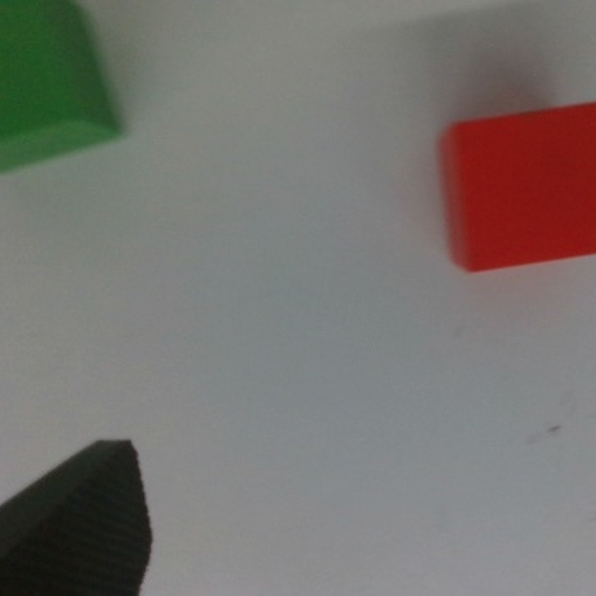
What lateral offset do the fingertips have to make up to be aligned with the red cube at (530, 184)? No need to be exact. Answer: About 37mm right, I think.
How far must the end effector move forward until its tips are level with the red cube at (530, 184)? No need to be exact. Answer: Still 140mm.
